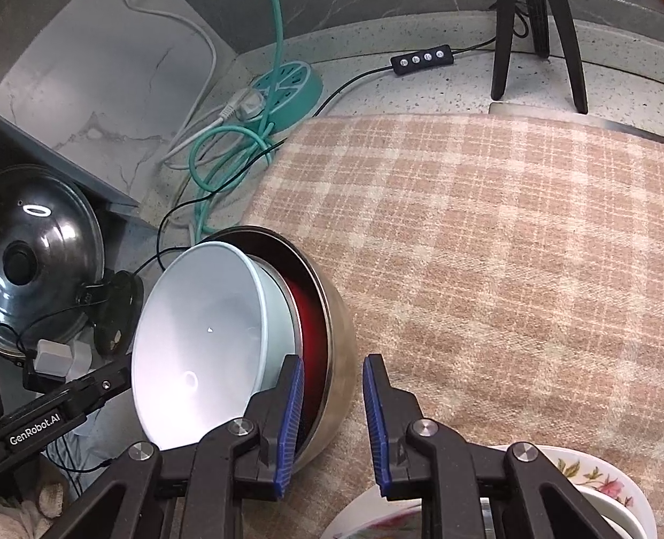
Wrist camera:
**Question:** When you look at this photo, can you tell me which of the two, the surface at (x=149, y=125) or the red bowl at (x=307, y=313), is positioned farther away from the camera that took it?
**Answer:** the surface at (x=149, y=125)

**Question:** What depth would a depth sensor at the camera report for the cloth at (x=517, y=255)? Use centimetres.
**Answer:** approximately 17.4cm

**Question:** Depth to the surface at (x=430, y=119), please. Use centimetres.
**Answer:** approximately 24.2cm

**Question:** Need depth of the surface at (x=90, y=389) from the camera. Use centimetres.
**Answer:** approximately 14.3cm

